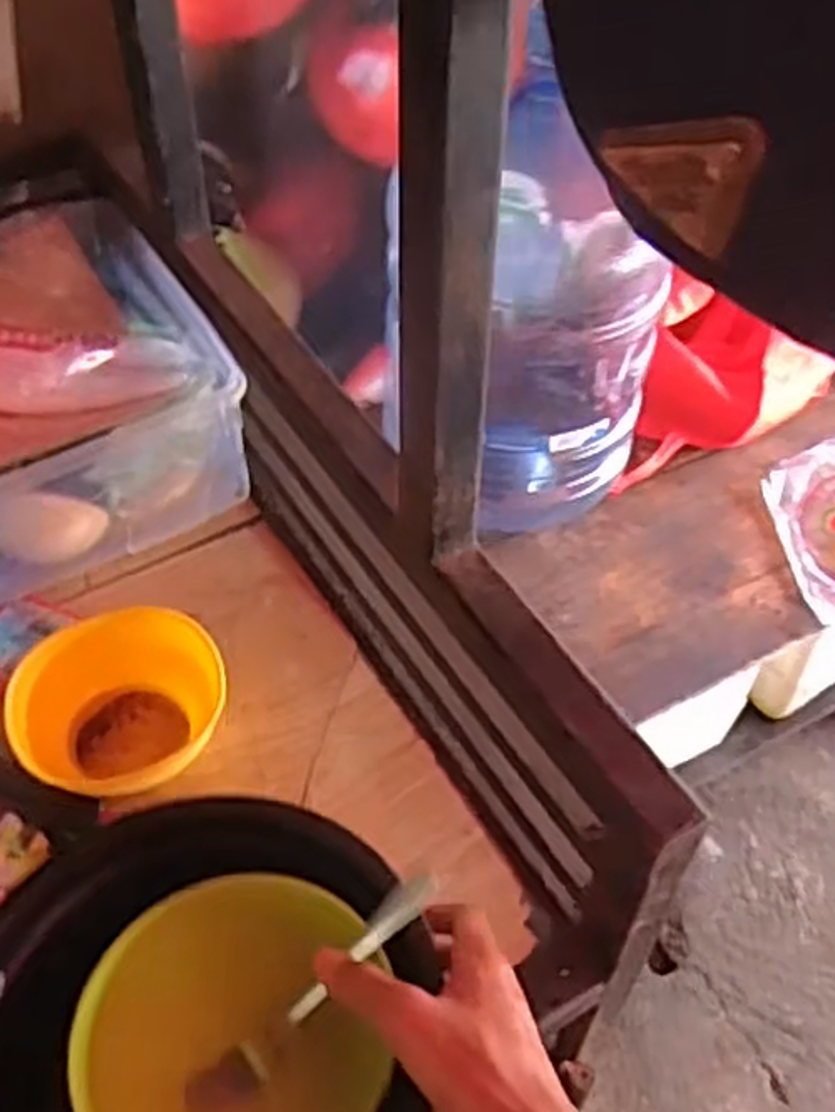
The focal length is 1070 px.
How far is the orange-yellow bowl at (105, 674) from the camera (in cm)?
68.7
